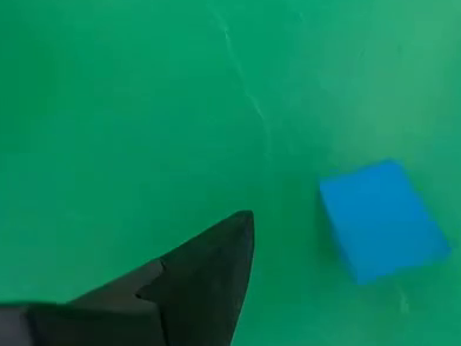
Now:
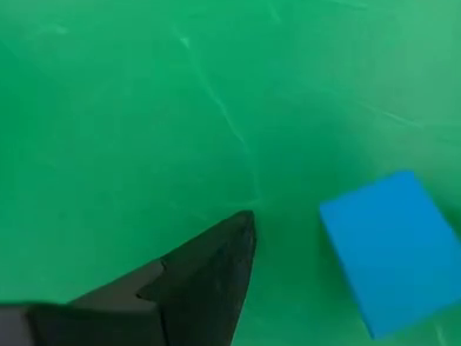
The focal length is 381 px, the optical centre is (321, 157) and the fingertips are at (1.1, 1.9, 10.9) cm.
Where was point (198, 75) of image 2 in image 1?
[233, 64]
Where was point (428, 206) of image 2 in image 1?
[411, 189]
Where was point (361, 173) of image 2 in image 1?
[359, 162]
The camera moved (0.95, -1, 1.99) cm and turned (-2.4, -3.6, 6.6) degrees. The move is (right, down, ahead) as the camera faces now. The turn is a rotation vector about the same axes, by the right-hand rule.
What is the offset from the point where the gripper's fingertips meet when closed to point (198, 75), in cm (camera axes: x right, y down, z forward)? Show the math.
In image 1: (233, 64)
Lens distortion: small
Without the rotation = (233, 64) rotated by (2.4, 3.6, -6.6) degrees = (246, 58)
Parallax in x = 246 - 198 = 48 px
Pixels from centre = 246 - 321 = -75 px
Depth = (focal length * move right - pixels from centre * move ahead) / parallax = (381 * 0.95 - (-75) * 1.99) / 48 = (361.95 - (-149.25)) / 48 = 511.2 / 48 = 10.7 cm
Right of the camera = (x - centre x) * depth / focal length = (198 - 321) * 10.7 / 381 = -3.5 cm
Down from the camera = (y - centre y) * depth / focal length = (75 - 157) * 10.7 / 381 = -2.3 cm
Offset = (right, down, depth) - fingertips = (-3.5, -2.3, 10.7) - (1.1, 1.9, 10.9) = (-4.6, -4.2, -0.2) cm
Between the fingers? no
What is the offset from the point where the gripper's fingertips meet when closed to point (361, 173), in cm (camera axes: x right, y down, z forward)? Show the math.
In image 1: (359, 162)
Lens distortion: small
Without the rotation = (359, 162) rotated by (2.4, 3.6, -6.6) degrees = (383, 140)
Parallax in y = 140 - 173 = -33 px
Pixels from centre = 140 - 157 = -17 px
Depth = (focal length * move down - pixels from centre * move ahead) / parallax = (381 * (-1) - (-17) * 1.99) / (-33) = (-381 - (-33.83)) / (-33) = -347.17 / (-33) = 10.5 cm
Right of the camera = (x - centre x) * depth / focal length = (361 - 321) * 10.5 / 381 = 1.1 cm
Down from the camera = (y - centre y) * depth / focal length = (173 - 157) * 10.5 / 381 = 0.4 cm
Offset = (right, down, depth) - fingertips = (1.1, 0.4, 10.5) - (1.1, 1.9, 10.9) = (0.0, -1.5, -0.4) cm
Between the fingers? maybe
